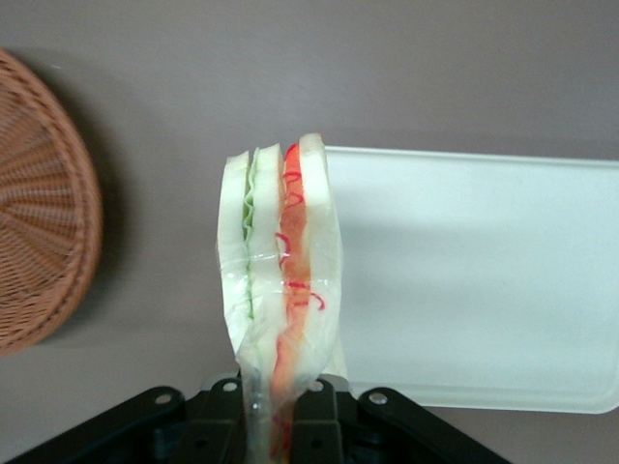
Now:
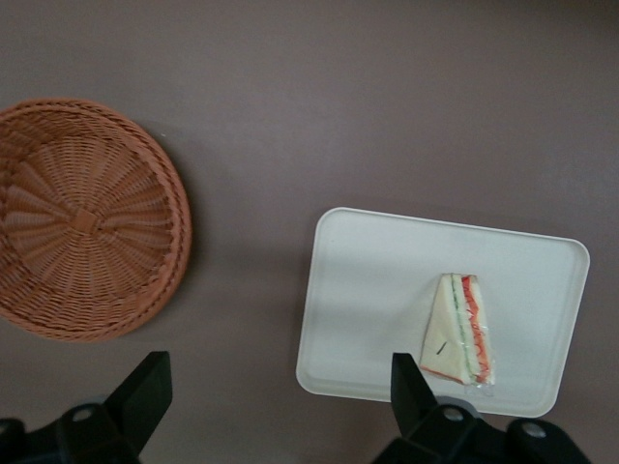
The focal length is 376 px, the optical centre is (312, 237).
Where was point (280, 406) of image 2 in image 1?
hidden
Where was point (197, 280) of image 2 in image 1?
[133, 264]
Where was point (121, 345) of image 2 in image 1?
[49, 355]
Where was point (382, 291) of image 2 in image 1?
[382, 259]
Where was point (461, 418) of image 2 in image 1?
on the gripper
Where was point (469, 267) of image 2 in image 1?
[503, 216]
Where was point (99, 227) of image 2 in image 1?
out of view
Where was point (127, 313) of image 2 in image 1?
[36, 316]
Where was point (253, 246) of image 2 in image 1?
[201, 211]
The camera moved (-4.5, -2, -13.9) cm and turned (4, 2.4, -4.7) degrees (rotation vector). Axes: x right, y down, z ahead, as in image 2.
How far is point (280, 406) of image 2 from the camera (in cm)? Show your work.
In image 1: hidden, so can't triangulate
Depth ≈ 53.7 cm
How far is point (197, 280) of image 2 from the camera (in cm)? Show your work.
In image 1: (133, 264)
Lens distortion: small
Corrected for the turn = (133, 264) rotated by (-4, -2.4, 4.7) degrees = (109, 276)
Parallax in x = 109 − 197 = -88 px
Pixels from centre = 109 − 312 = -203 px
Depth = (focal length × move right − pixels from centre × move ahead) ÷ parallax = (376 × (-4.5) − (-203) × (-13.9)) ÷ (-88) = (-1692 − 2821.7) ÷ (-88) = -4513.7 ÷ (-88) = 51.3 cm
